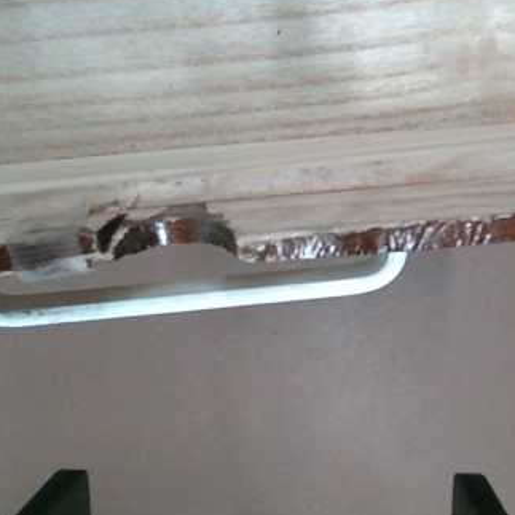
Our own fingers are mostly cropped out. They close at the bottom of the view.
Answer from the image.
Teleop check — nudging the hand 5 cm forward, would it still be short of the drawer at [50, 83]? Yes
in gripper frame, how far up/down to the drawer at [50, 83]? 12.6 cm up
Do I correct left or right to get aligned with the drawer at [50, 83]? Left
